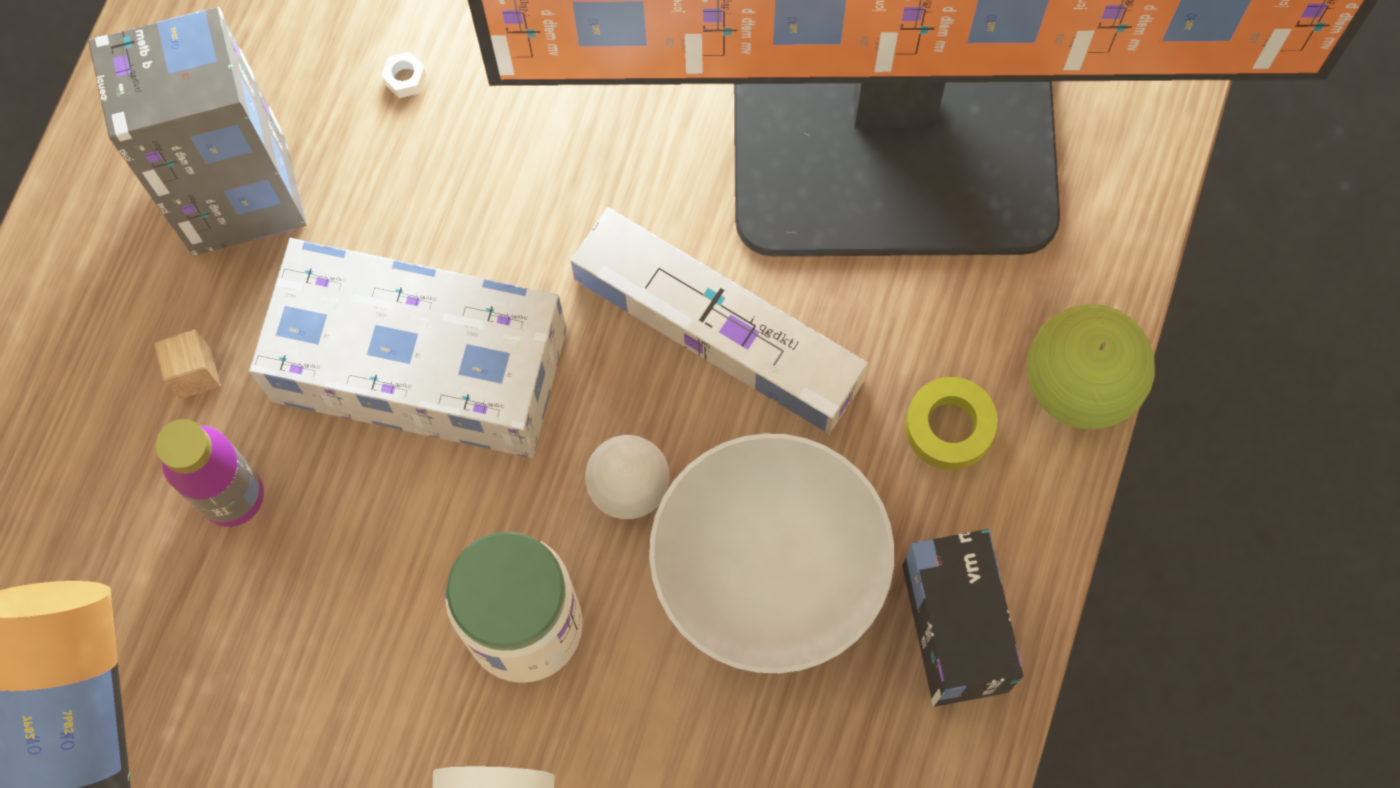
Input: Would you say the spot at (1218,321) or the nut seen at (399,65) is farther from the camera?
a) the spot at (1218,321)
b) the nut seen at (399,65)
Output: a)
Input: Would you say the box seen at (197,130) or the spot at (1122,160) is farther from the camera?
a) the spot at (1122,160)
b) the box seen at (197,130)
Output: a)
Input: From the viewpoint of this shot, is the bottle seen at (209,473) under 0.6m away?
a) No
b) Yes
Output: a)
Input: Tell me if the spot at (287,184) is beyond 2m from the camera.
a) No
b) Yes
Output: a)
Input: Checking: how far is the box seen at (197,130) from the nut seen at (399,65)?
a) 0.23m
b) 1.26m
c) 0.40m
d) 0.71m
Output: a)
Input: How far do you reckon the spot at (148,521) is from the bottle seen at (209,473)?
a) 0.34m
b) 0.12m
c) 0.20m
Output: b)
